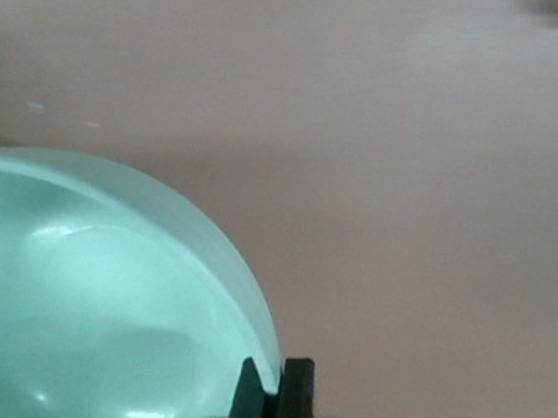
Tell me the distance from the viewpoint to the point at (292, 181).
496 millimetres
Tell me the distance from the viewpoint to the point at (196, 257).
141 millimetres
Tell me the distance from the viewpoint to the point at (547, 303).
500 millimetres
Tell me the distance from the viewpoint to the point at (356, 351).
522 millimetres
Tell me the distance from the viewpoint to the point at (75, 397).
209 millimetres
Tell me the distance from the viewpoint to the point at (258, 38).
474 millimetres
